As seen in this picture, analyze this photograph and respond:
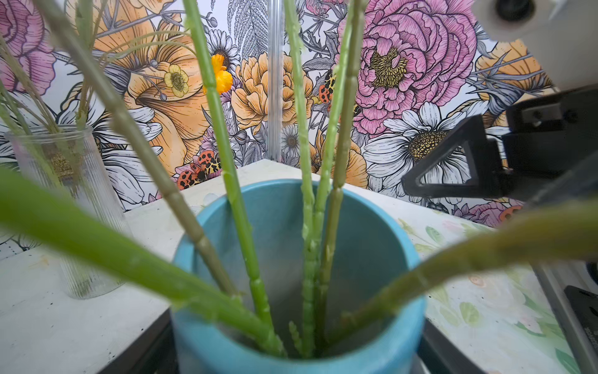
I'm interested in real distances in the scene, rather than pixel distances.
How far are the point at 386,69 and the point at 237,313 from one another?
2.121 ft

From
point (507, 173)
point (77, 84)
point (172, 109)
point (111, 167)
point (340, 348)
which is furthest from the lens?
point (172, 109)

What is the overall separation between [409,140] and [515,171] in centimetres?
45.4

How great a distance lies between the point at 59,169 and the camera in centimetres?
23.6

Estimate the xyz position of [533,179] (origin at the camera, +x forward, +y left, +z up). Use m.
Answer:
(0.146, -0.168, 0.001)

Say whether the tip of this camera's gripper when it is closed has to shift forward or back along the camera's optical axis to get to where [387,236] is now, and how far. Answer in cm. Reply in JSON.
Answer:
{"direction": "back", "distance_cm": 2.1}

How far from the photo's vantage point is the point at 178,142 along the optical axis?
1.781 feet

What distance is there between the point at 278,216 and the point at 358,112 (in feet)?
1.985

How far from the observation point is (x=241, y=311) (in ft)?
0.216

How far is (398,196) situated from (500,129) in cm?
26.7

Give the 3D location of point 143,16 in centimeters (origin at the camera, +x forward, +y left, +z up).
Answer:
(42.2, 30.0, 31.1)

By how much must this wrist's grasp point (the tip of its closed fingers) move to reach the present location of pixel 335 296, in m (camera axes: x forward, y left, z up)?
(0.010, -0.022, -0.004)

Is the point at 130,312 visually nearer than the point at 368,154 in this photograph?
Yes

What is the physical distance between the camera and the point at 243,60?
25.26 inches

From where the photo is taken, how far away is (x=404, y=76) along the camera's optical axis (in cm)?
54.2

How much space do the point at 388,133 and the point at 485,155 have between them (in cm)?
46.5

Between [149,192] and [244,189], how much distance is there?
529 mm

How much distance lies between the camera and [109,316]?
0.257 m

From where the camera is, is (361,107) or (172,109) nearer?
(172,109)

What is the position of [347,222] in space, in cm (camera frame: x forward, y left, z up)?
(9.2, -2.4, -1.7)

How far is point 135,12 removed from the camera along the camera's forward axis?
41.2 cm

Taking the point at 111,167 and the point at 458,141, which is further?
the point at 111,167

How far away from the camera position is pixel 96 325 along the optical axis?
0.813 feet

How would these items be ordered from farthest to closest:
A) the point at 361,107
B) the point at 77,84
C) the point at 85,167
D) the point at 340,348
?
the point at 361,107 > the point at 77,84 > the point at 85,167 > the point at 340,348

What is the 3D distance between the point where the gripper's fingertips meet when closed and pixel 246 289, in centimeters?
2.3

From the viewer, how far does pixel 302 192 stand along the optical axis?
101 mm

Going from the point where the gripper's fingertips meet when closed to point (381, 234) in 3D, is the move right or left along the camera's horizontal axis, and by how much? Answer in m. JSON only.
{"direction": "right", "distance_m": 0.033}
